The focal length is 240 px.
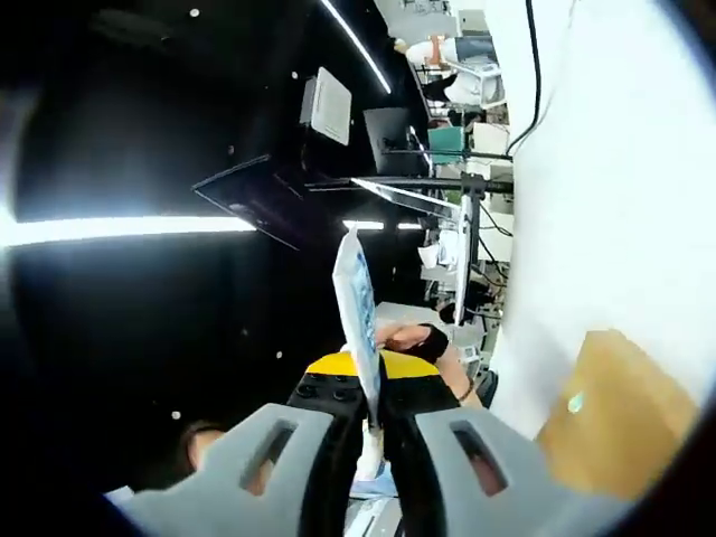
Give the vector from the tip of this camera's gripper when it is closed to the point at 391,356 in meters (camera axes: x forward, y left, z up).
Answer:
(-0.031, 0.001, 0.009)

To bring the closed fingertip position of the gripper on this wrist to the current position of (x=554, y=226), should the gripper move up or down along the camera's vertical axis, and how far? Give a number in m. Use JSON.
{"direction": "up", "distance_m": 0.085}

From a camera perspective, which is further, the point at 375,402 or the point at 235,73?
the point at 235,73

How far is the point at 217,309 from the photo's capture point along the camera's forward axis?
7.234 feet

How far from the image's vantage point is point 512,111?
38.9 centimetres

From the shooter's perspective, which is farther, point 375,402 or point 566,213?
point 566,213

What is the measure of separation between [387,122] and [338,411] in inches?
82.96

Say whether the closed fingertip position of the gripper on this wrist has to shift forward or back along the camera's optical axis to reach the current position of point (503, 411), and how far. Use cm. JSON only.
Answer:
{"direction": "forward", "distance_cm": 14.6}

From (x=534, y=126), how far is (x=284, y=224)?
2.408 ft

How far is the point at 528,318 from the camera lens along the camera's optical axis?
29.0 centimetres

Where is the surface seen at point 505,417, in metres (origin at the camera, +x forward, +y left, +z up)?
(0.255, -0.213, -0.262)

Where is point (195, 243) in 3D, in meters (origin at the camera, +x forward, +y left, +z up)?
(1.864, 1.691, 0.068)

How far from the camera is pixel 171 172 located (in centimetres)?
147.1

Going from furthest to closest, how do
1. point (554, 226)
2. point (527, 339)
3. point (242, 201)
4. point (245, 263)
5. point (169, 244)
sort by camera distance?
point (245, 263) > point (169, 244) > point (242, 201) > point (527, 339) > point (554, 226)

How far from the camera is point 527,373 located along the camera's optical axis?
0.779 feet

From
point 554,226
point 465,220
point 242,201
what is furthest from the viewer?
point 242,201

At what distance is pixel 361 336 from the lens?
0.231 ft

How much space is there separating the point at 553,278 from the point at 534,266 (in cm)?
8.6

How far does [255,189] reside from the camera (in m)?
0.545

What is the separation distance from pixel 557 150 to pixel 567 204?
7.2 centimetres

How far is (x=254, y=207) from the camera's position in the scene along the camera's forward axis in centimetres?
64.6

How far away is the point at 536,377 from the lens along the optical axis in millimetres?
203

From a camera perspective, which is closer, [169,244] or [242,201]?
[242,201]

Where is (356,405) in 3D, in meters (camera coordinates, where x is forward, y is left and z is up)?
(0.067, 0.004, -0.052)

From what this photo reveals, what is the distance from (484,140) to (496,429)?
2116 mm

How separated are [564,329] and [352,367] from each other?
22.0 centimetres

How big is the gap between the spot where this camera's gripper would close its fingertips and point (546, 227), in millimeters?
279
